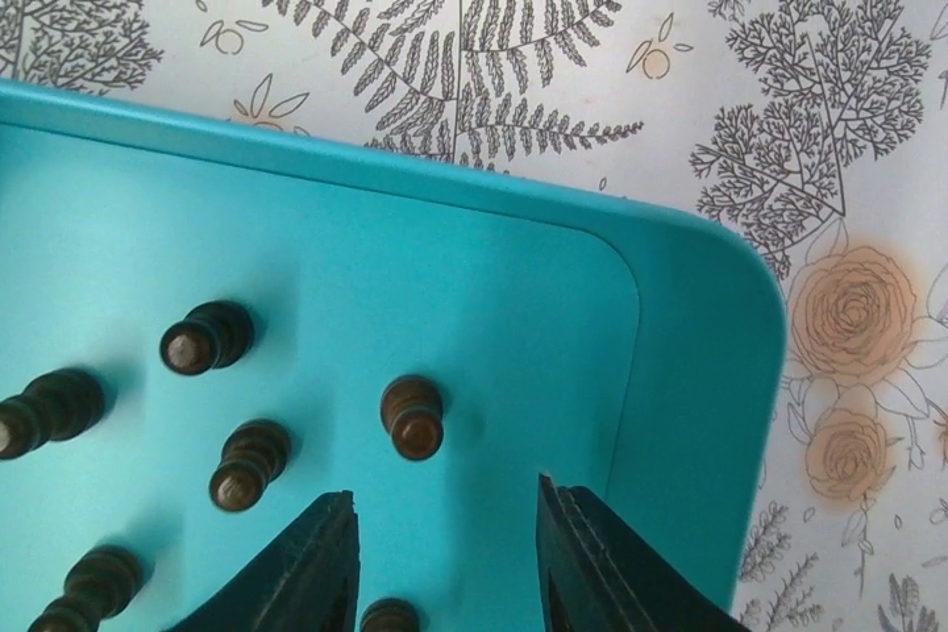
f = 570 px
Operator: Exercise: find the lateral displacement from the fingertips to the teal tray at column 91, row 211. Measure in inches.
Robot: About 3.4 inches to the left, I think.
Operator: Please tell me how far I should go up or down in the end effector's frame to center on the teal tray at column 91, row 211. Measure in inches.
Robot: It's 1.5 inches up in the gripper's frame.
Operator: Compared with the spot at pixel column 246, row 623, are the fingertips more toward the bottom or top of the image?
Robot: The fingertips are nearer the top of the image than the spot at pixel column 246, row 623.
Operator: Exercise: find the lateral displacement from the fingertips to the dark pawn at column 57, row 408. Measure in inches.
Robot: About 3.4 inches to the left, I think.
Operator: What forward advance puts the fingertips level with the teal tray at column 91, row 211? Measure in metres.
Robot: About 0.053 metres along the axis.
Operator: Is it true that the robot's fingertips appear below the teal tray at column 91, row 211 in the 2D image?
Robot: Yes.
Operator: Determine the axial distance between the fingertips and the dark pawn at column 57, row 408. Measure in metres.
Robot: That'd be 0.025 metres.
